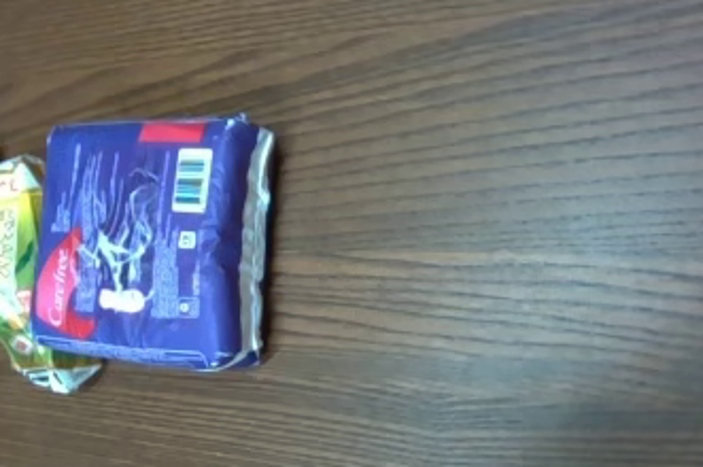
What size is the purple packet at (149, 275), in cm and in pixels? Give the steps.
Physical size ≈ 12.5 cm
Edge pixels: (144, 362), (159, 123)
Apparent size = √((159 − 144)² + (362 − 123)²) = 239 px
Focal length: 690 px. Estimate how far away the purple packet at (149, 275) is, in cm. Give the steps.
Depth = focal length × physical size ÷ apparent size = 690 × 12.5 ÷ 239 = 36.1 cm
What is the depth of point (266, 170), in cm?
37.3
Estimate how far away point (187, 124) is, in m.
0.36
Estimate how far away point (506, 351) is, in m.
0.34
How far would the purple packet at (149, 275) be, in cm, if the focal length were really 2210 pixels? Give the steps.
Depth = focal length × physical size ÷ apparent size = 2210 × 12.5 ÷ 239 = 115.6 cm
